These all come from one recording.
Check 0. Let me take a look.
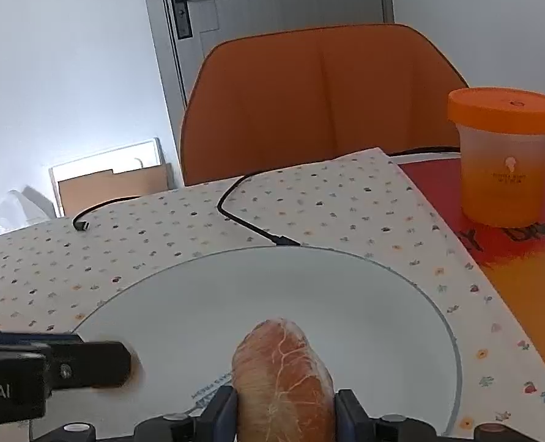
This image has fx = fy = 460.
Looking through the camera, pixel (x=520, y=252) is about 32.0cm away.
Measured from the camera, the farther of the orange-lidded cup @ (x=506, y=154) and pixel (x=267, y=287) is the orange-lidded cup @ (x=506, y=154).
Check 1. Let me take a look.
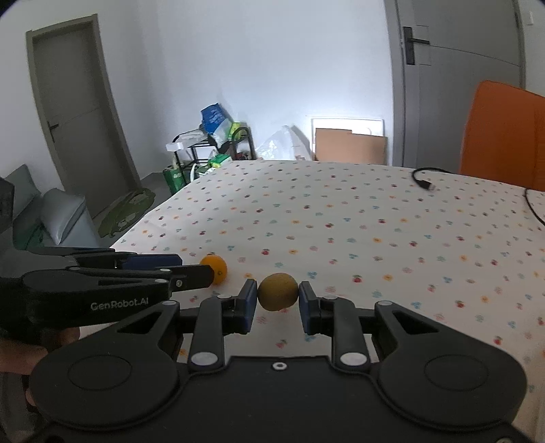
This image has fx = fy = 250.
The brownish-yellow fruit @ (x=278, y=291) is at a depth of 13.2cm.
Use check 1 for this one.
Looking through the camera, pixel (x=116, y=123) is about 199.7cm away.
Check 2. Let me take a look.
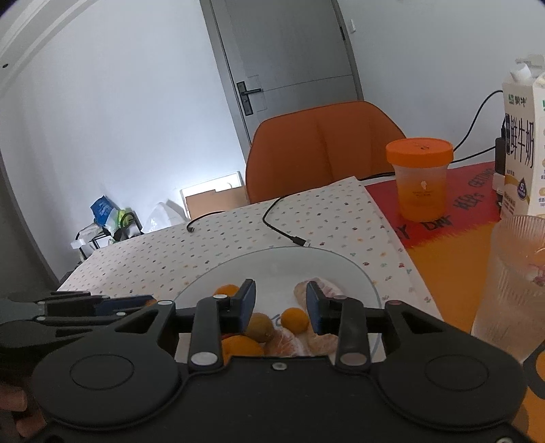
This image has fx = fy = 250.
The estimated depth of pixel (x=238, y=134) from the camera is 159.2cm.
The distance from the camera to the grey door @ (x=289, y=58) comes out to 138.0cm.
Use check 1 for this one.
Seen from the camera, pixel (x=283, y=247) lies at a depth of 24.4cm.
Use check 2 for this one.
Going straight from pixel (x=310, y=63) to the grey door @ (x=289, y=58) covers 13.3cm.
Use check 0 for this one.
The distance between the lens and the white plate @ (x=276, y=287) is 27.7cm.
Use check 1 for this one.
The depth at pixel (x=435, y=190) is 28.9cm.
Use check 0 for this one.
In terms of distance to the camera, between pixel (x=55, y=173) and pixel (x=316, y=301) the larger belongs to pixel (x=55, y=173).
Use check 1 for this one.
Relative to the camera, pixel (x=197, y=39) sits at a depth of 146.4cm.
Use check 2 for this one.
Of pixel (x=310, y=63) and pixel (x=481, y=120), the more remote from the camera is pixel (x=310, y=63).
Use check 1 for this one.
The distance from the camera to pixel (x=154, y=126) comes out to 211.4cm.
